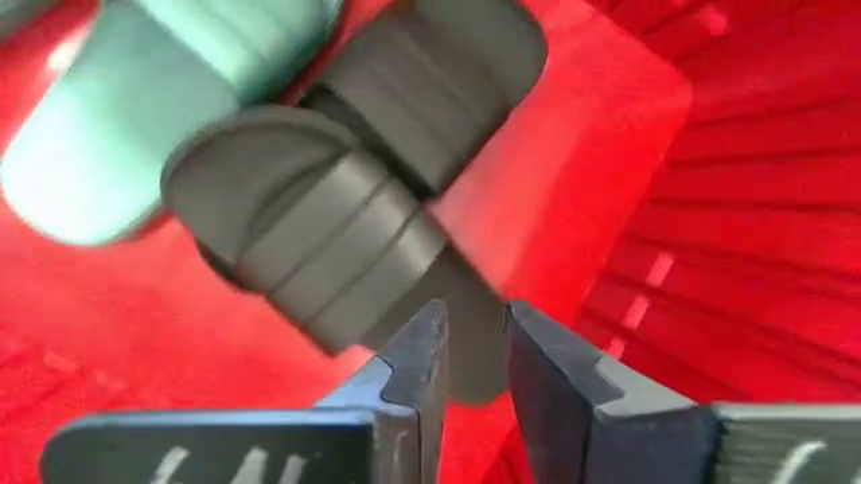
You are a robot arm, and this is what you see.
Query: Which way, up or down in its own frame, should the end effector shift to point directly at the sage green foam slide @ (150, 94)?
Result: up
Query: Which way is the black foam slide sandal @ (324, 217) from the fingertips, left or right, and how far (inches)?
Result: 2.7 inches to the left
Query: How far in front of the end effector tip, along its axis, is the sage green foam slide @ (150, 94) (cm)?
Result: 16.6 centimetres
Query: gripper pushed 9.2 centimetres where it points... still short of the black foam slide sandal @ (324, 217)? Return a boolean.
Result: true
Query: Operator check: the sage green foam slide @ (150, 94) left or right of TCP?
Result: left
